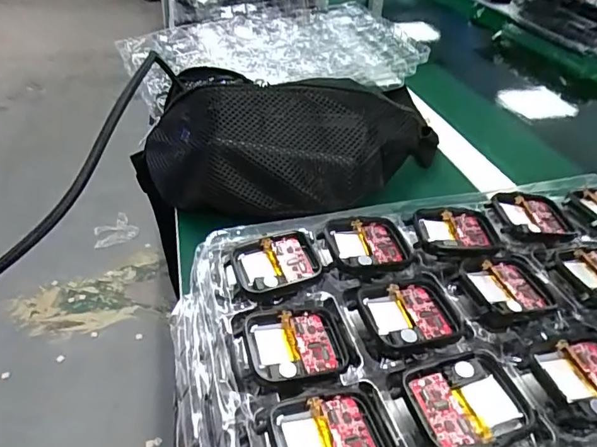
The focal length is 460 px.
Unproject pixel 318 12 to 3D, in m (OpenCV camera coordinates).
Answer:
(0.031, -0.342, 0.755)

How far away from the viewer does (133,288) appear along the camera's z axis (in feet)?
4.252

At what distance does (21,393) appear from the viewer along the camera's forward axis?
3.453 feet

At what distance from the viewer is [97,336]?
1.164 m

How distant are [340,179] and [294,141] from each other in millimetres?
51

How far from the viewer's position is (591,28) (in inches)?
31.79

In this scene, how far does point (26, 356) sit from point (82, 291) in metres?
0.228

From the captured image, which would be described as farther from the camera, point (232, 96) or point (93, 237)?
point (93, 237)

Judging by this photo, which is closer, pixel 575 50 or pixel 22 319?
pixel 575 50

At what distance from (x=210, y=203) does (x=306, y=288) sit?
0.184 meters

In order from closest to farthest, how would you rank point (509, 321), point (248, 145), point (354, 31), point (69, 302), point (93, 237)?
point (509, 321) → point (248, 145) → point (354, 31) → point (69, 302) → point (93, 237)

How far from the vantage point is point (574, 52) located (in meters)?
0.877

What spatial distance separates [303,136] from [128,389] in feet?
3.132

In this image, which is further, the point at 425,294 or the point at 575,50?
the point at 575,50

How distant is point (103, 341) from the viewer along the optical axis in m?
1.161

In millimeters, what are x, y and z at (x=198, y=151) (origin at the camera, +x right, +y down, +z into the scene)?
(-84, -61, 391)

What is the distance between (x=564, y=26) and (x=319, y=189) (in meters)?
0.755

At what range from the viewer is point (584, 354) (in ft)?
0.683

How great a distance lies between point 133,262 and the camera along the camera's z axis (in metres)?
1.390

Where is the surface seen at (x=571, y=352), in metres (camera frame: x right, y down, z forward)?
(0.119, 0.057, 0.208)

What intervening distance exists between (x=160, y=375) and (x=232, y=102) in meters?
0.934

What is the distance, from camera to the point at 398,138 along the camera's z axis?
43.2cm

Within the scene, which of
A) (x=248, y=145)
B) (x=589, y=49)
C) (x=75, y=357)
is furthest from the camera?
(x=75, y=357)
